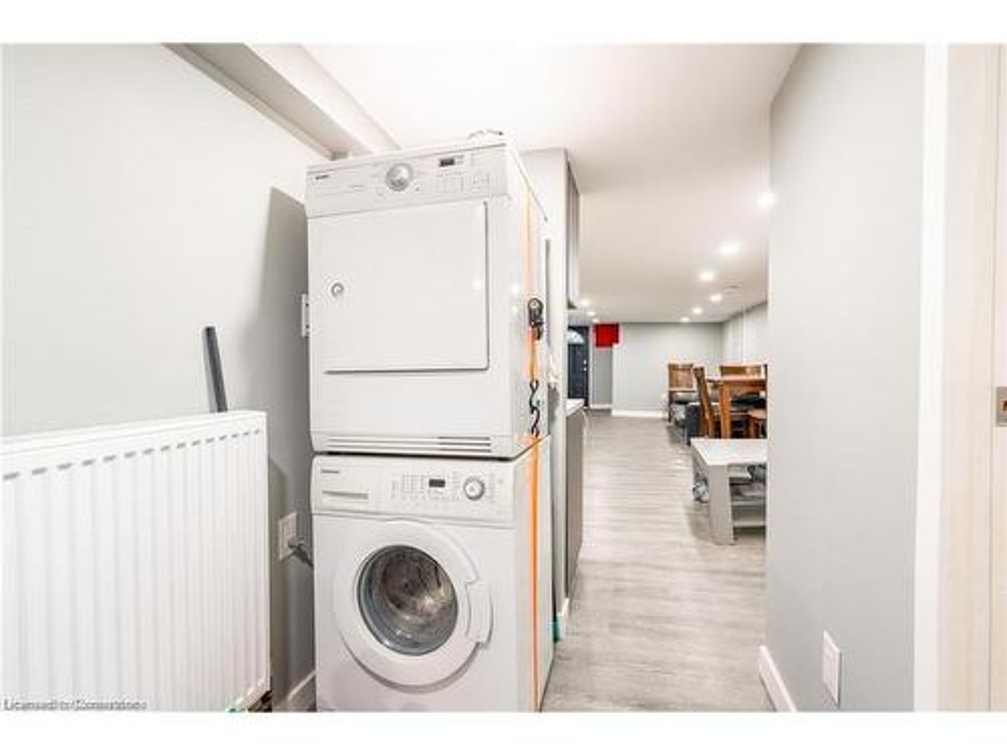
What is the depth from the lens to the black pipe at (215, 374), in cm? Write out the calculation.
Edge pixels: (209, 325), (220, 412)
Real size across the line of sight ≈ 24.8 cm
Apparent size = sqrt((220 - 209)^2 + (412 - 325)^2) = 88 px
Focal length ≈ 440 px
Depth = focal length * real size / apparent size = 440 * 24.8 / 88 = 124.0 cm
